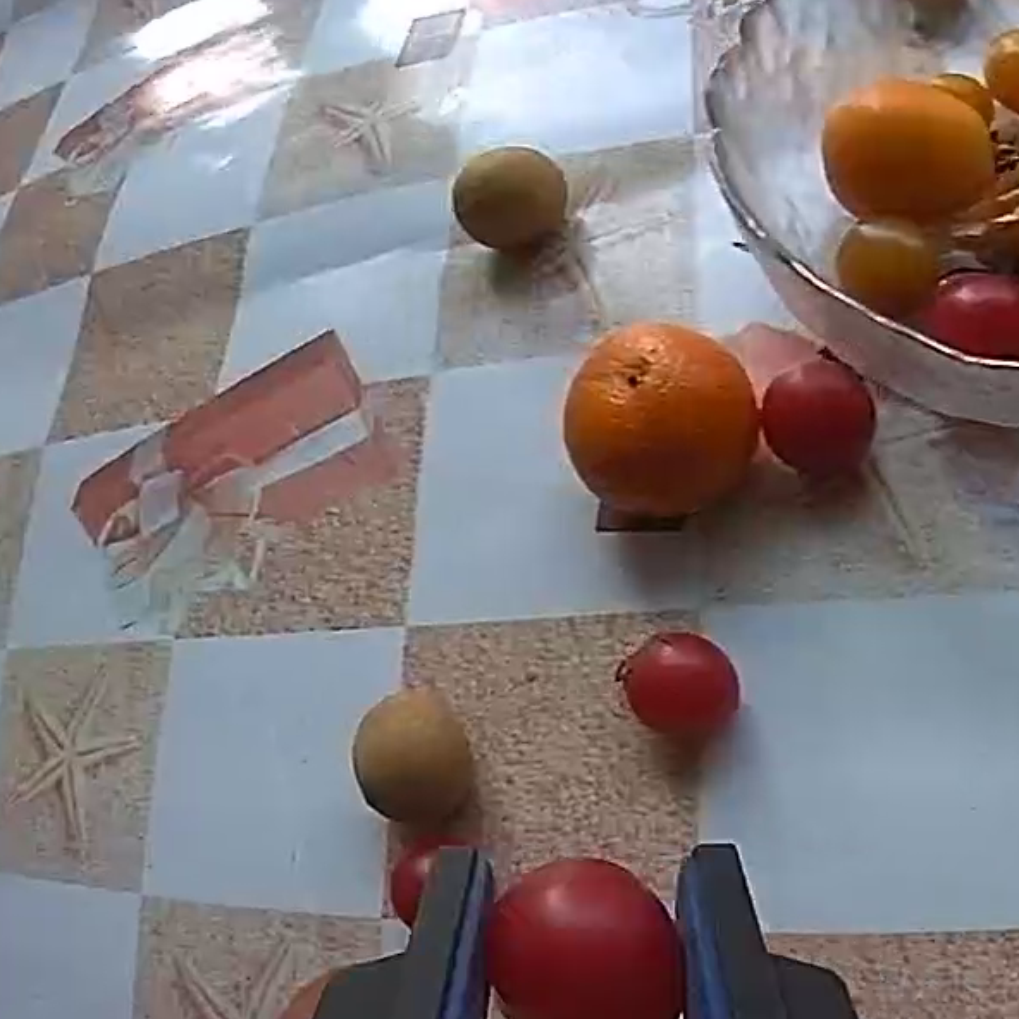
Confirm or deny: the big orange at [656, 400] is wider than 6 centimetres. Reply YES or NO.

NO.

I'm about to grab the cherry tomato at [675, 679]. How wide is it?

Looks like 1.9 centimetres.

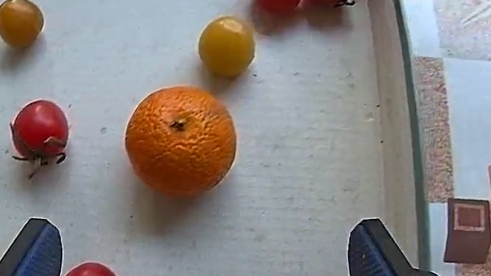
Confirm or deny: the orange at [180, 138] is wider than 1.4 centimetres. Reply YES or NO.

YES.

